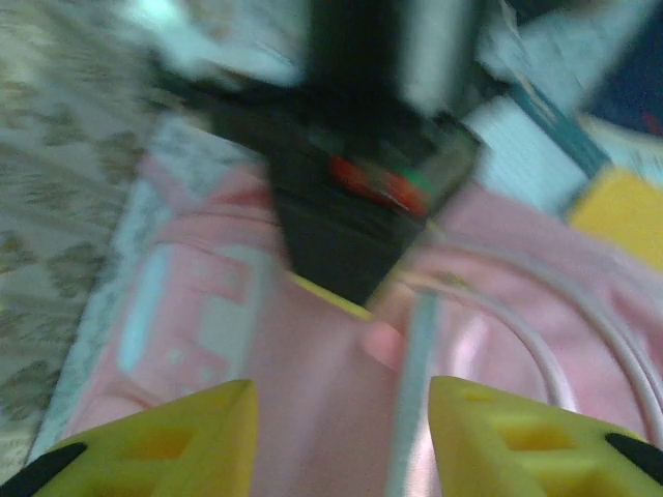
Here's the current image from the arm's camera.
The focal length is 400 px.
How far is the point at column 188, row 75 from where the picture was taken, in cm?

15cm

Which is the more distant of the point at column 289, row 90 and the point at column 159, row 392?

the point at column 159, row 392

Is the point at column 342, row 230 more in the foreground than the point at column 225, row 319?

yes

